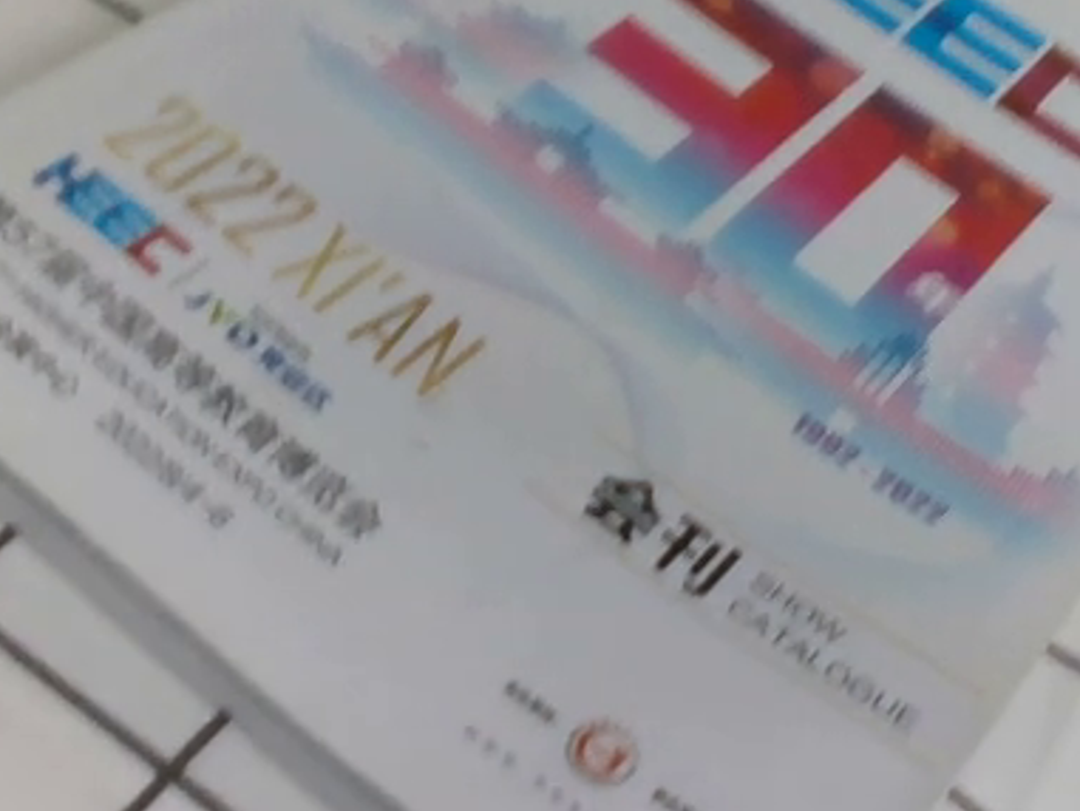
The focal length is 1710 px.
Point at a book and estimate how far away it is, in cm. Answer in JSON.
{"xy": [579, 341], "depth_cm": 32.4}
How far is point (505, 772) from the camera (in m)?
0.268
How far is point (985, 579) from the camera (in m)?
0.311
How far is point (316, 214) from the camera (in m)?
0.325
